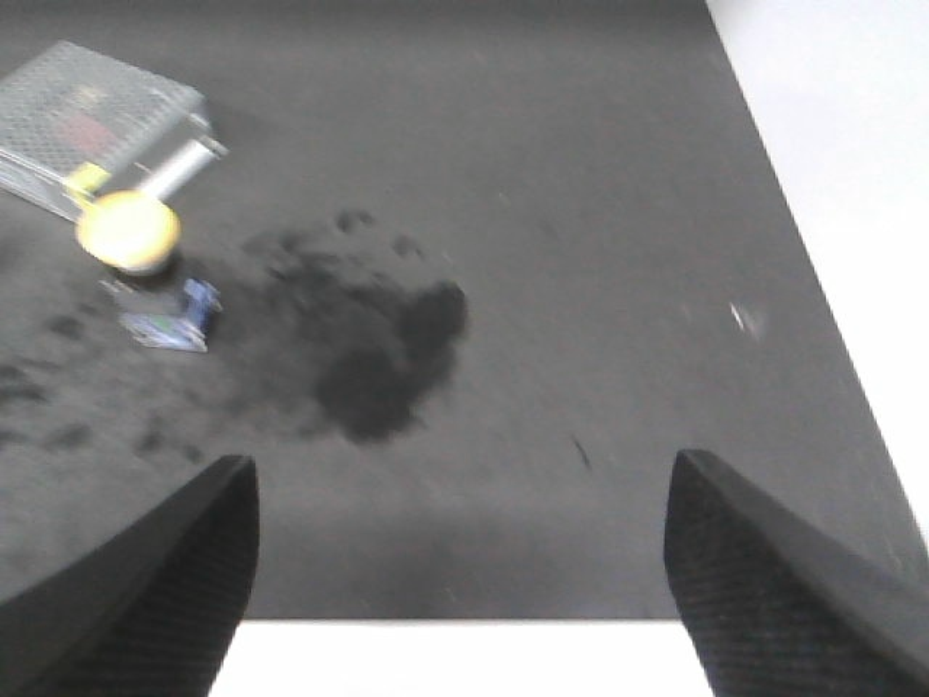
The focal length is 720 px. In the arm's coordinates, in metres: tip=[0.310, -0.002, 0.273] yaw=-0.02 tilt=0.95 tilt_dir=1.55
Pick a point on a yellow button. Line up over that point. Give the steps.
Yellow button: pixel (131, 231)
Where the gripper would land: (452, 669)
Gap right in the picture ≈ -0.146 m
Gap up in the picture ≈ 0.171 m
Picture right, in the arm's axes = (cos(yaw), sin(yaw)) = (cos(-0.02), sin(-0.02)) = (1.000, -0.020)
Picture up, in the arm's axes = (-sin(yaw), cos(yaw)) = (0.020, 1.000)
Move = gap right × picture right + gap up × picture up = -0.146 × (1.000, -0.020) + 0.171 × (0.020, 1.000) = (-0.143, 0.174) m
Target = tip + move = (0.310, -0.002) + (-0.143, 0.174) = (0.167, 0.172) m
Distance to move = √((-0.143)² + 0.174²) = 0.225 m
Lined up already (within 0.02 m)? 0.225 ≥ 0.02, so no
